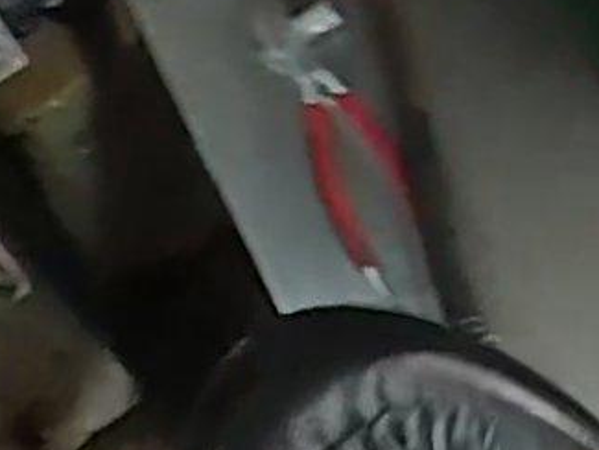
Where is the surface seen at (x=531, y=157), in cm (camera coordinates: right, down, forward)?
(12.6, -3.7, 67.5)

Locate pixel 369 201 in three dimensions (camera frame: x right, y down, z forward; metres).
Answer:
(0.038, -0.012, 0.671)

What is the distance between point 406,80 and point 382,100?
0.058 feet

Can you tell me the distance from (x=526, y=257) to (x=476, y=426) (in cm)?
45.0

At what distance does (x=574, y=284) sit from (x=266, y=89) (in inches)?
8.03

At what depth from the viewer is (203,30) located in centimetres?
72.3

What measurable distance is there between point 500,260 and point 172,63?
220 mm

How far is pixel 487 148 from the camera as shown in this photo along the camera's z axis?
2.212 ft

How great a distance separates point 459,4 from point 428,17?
0.081 feet

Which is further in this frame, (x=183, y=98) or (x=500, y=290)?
(x=183, y=98)

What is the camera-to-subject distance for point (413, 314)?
25.59 inches

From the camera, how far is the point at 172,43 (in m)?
0.720

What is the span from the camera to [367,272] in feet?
2.172

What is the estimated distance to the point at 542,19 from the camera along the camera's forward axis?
73.5cm

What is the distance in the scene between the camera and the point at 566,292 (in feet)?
2.109

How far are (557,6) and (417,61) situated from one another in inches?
5.14

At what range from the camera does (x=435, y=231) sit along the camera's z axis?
0.656 meters

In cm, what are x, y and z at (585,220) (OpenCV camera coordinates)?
(15.2, -0.2, 66.0)

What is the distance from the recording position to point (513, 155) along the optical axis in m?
0.674
